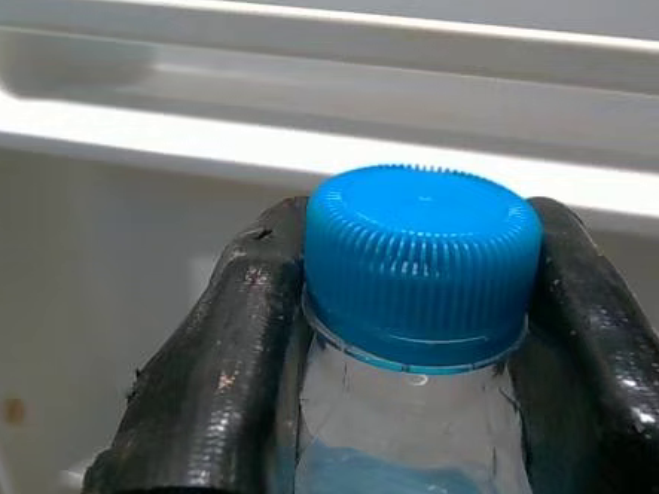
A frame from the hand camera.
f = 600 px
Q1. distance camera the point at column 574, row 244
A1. roughly 7.6 cm

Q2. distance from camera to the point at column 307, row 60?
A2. roughly 18.2 cm

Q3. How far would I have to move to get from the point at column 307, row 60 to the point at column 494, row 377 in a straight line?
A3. roughly 13.1 cm

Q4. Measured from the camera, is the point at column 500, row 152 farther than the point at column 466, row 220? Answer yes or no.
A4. yes

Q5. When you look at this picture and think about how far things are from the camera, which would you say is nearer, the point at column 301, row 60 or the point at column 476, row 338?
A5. the point at column 476, row 338

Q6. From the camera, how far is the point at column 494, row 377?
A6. roughly 7.9 cm

